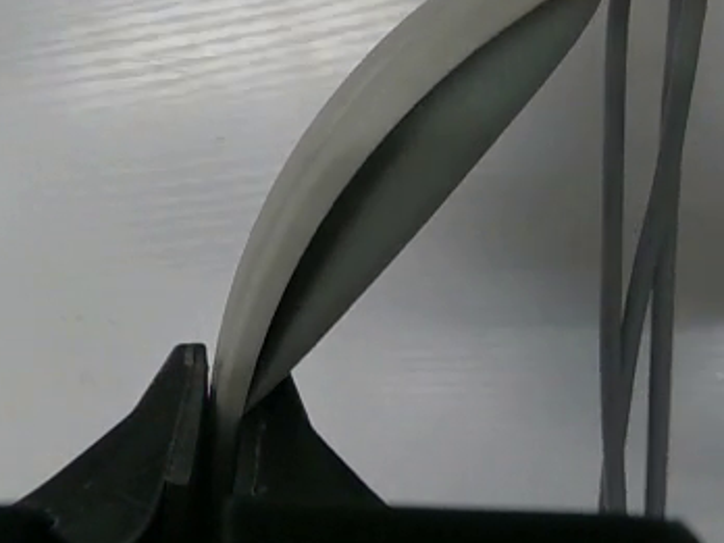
Please compute the straight-line distance between the spot at pixel (32, 473) and the spot at pixel (675, 34). (Unit: millimetres) Answer in a sentence. Answer: The straight-line distance between the spot at pixel (32, 473) and the spot at pixel (675, 34) is 287 mm.
Determine whether the spot at pixel (575, 177) is positioned at a distance of less than 400 mm from the camera. Answer: Yes
Can you tell how far the spot at pixel (84, 498) is from the camera, in millimetres? Answer in a sentence. Answer: The distance between the lens and the spot at pixel (84, 498) is 79 mm.
what is distance of the spot at pixel (675, 34) to the camera
(Unit: millimetres) Answer in a sentence. Answer: From the lens, the spot at pixel (675, 34) is about 251 mm away.
How far off is the spot at pixel (360, 338) from whoever took this picture, in millimetres? Answer in a sentence. Answer: In this image, the depth of the spot at pixel (360, 338) is roughly 293 mm.
How far is the spot at pixel (519, 500) from where the picture was taken, in millimetres? Answer in a sentence. Answer: From the lens, the spot at pixel (519, 500) is about 306 mm away.
